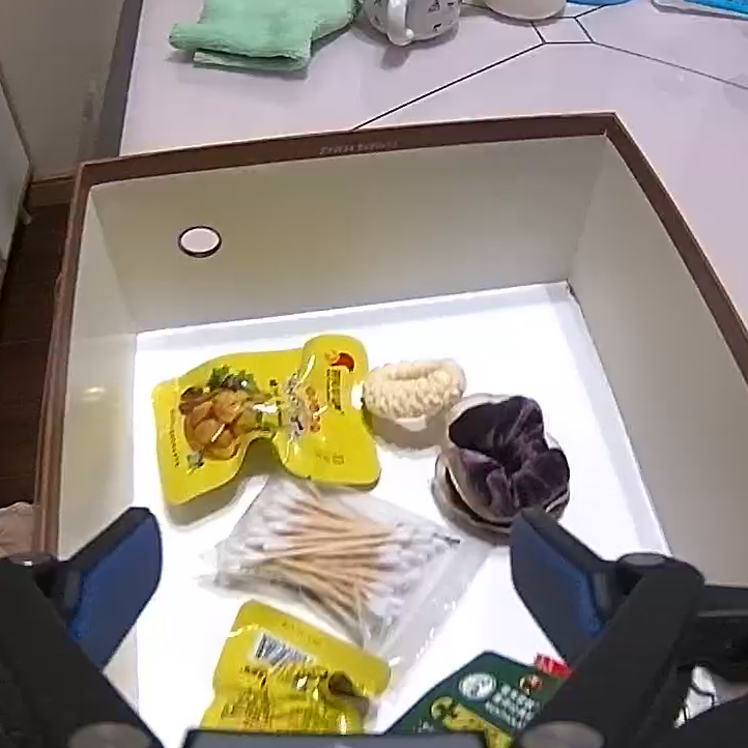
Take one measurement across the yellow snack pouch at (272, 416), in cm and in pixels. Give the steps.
Real size ~ 9.8 cm
Edge pixels: (155, 429), (359, 408)
Size in pixels = sqrt((359 - 155)**2 + (429 - 408)**2) = 205 px
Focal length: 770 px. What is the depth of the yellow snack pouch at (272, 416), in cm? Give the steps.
Depth = focal length * real size / size in pixels = 770 * 9.8 / 205 = 36.8 cm
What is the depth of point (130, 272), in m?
0.36
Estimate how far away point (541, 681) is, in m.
0.26
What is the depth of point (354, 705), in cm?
26.3
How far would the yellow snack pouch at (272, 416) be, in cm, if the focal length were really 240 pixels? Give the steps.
Depth = focal length * real size / size in pixels = 240 * 9.8 / 205 = 11.5 cm
